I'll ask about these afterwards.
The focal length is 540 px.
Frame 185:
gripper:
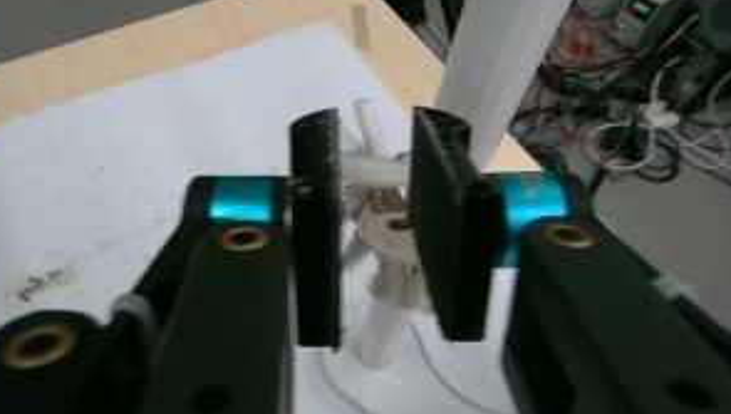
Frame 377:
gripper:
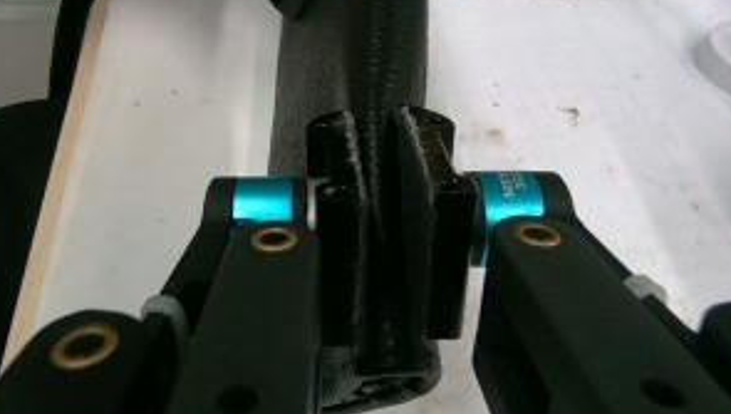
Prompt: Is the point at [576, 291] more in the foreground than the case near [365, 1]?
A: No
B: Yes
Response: B

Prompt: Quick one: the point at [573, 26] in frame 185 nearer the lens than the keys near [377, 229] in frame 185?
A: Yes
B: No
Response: B

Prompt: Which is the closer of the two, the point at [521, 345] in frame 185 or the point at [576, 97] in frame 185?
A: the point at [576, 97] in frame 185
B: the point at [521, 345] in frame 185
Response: B

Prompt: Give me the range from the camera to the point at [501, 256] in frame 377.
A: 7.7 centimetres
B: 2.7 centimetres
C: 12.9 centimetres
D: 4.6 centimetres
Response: A

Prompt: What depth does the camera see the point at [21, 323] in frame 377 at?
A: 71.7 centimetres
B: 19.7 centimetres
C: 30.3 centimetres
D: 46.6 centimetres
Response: B

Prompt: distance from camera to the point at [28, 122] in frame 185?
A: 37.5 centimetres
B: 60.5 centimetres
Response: A

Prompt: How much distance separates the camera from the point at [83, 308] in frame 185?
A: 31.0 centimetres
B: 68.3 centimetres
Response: A

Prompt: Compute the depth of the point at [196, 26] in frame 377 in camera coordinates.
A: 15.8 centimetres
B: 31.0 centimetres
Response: B

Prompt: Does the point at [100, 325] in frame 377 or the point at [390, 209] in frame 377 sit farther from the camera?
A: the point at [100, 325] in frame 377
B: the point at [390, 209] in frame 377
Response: B

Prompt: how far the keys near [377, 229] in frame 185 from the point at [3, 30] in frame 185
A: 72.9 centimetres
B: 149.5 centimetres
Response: B

